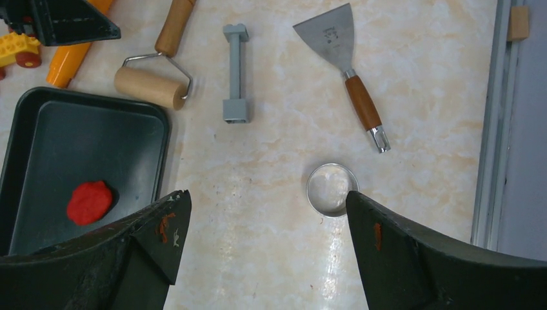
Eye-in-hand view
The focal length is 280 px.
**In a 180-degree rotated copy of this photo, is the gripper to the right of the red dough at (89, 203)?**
No

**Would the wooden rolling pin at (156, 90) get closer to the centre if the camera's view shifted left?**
Yes

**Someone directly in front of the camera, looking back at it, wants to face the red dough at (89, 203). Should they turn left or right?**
Right

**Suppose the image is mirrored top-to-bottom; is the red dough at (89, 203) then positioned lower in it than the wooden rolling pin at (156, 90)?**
No

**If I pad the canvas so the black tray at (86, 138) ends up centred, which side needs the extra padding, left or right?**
Left

